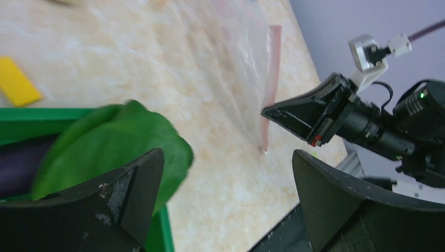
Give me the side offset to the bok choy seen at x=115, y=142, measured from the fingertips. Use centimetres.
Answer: left 8.9 centimetres
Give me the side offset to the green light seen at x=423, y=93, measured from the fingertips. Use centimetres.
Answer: right 23.0 centimetres
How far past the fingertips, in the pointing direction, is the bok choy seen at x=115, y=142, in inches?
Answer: 1.0 inches
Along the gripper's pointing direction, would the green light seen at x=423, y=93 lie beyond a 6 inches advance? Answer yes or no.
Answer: no
